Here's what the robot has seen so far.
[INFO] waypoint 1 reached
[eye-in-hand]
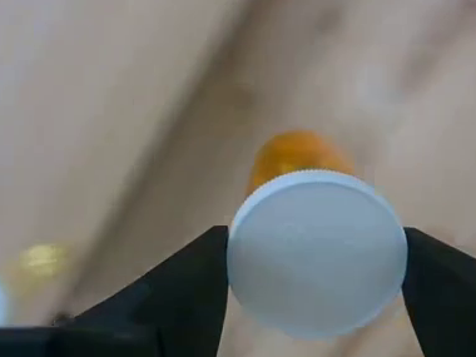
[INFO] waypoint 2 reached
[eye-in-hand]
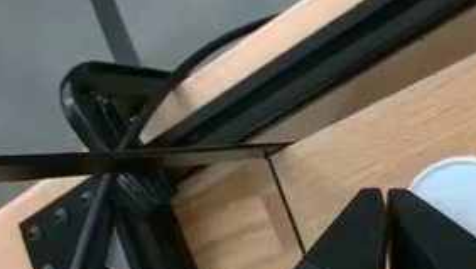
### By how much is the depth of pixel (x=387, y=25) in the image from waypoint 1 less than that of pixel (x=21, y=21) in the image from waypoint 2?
1423 millimeters

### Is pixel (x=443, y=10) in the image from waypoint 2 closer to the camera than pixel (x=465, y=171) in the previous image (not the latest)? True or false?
true

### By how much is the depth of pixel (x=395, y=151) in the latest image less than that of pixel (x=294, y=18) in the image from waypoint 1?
97 millimeters

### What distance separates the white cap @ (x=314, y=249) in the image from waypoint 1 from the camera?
roughly 96 millimeters

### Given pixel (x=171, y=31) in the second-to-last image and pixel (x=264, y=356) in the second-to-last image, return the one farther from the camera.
pixel (x=264, y=356) in the second-to-last image

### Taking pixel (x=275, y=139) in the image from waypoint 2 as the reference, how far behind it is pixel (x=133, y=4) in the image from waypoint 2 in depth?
roughly 1201 millimeters

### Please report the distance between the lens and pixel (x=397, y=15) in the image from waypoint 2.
roughly 195 millimeters

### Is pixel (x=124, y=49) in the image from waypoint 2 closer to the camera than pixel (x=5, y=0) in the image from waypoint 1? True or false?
false

